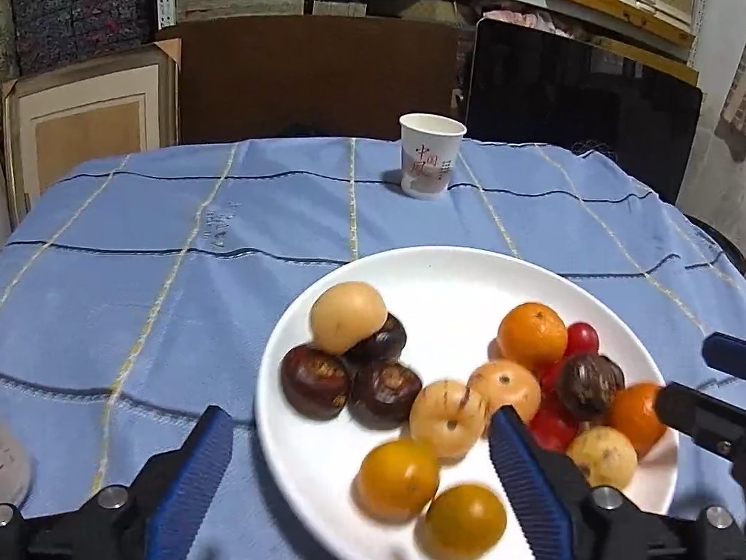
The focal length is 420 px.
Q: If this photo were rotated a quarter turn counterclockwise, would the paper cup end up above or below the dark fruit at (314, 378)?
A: above
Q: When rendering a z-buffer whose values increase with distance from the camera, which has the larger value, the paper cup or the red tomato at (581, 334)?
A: the paper cup
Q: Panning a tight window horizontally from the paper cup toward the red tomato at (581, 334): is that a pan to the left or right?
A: right
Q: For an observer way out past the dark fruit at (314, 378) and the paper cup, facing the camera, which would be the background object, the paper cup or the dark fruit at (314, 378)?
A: the dark fruit
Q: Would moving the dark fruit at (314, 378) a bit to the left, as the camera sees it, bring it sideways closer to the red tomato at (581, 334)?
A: no
